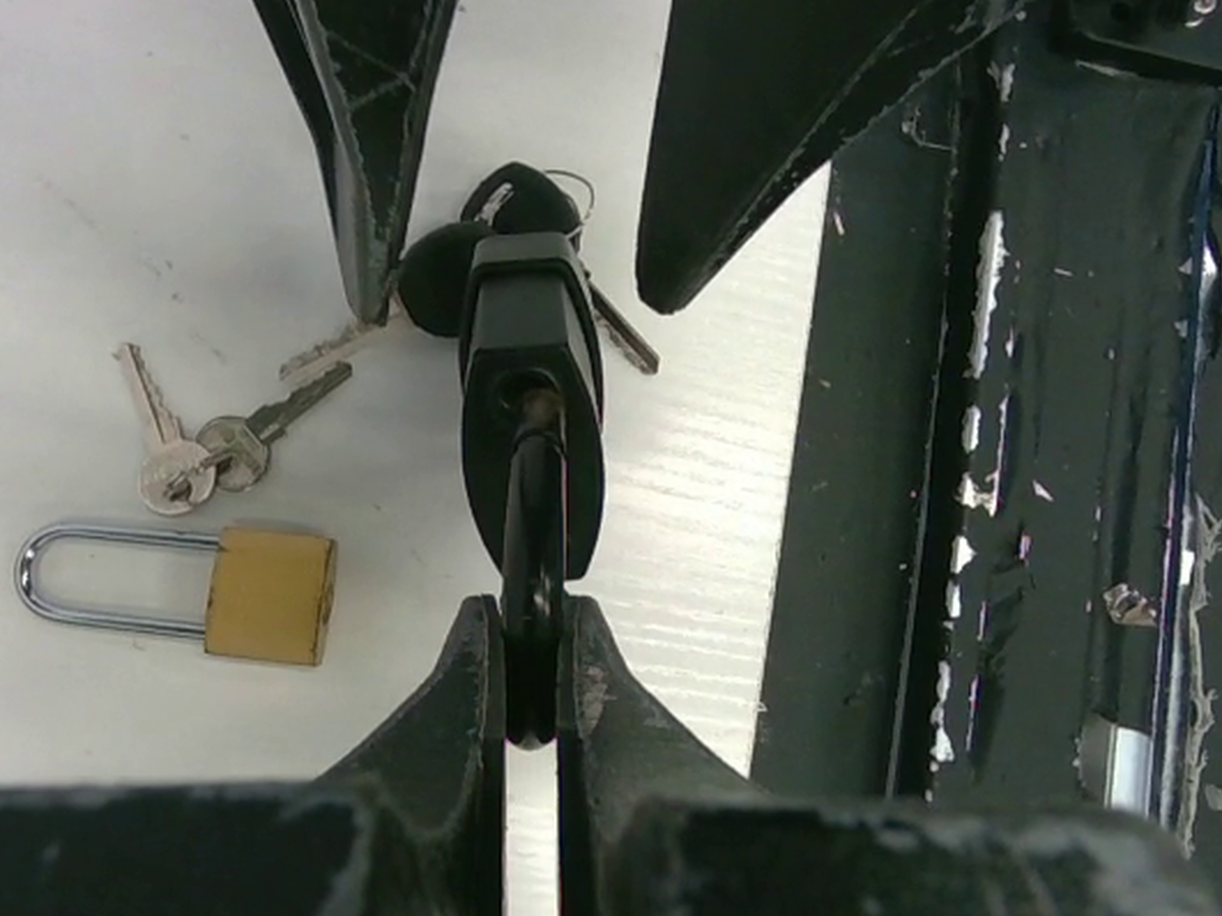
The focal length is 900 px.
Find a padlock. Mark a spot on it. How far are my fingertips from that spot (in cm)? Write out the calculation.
Where the fingertips would meet: pixel (536, 613), depth ≈ 14.9 cm
Padlock: pixel (268, 613), depth ≈ 20.4 cm
Ahead = object depth - fingertip depth = 20.4 - 14.9 = 5.5 cm
Right of the fingertips ≈ -6.2 cm
Down from the fingertips ≈ 0.7 cm
Distance = √(ahead² + right² + down²) = √(5.5² + (-6.2)² + 0.7²) = 8.3 cm
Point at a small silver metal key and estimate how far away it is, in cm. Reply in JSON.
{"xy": [238, 440], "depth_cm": 21.8}
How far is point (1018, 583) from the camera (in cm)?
23.3
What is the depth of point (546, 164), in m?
0.237
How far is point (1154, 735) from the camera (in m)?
0.229
